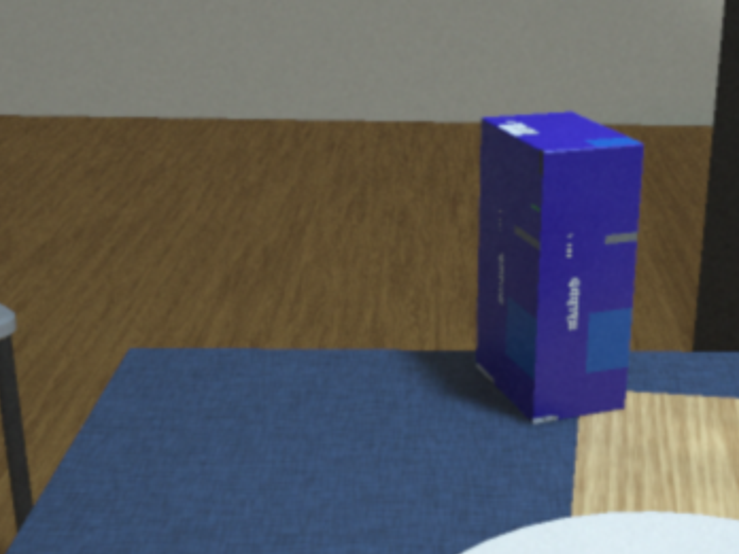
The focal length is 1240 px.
**For the log: distance between point [582, 395] and point [54, 504]? Use metres. No need to be exact. Leave out the unit.**
0.30

**For the log: distance between point [485, 198] and point [247, 552]? Use metres. No need to be exact. Leave out the unit.**
0.27

**For the log: distance between point [15, 504] and point [563, 408]? Use metres. No need to be exact. Leave out the unit.**
1.33

**Give the depth of point [15, 504] relative to the camera. Use metres. No need to be exact. Leave out the unit.**
1.87

